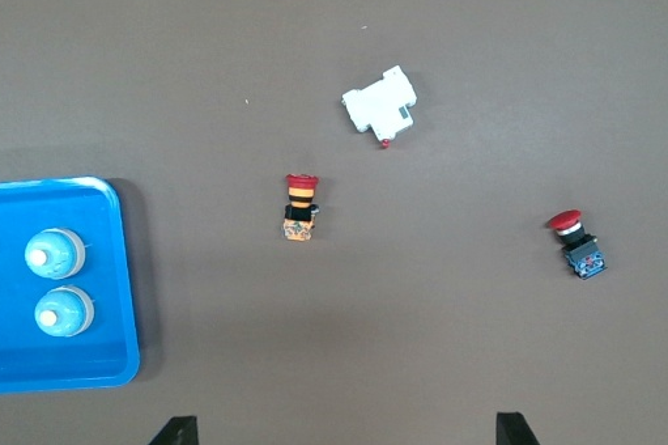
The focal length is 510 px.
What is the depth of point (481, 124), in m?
0.607
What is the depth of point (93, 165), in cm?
63.0
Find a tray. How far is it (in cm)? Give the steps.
Location: (7, 355)
Opposite edges: (37, 181), (50, 389)
Size in the image = √((50 − 37)² + (389 − 181)²) = 208 px
Actual size ≈ 26.0 cm
Depth = focal length × actual size ÷ size in the image = 510 × 26.0 ÷ 208 = 63.8 cm
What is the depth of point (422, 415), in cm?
65.0
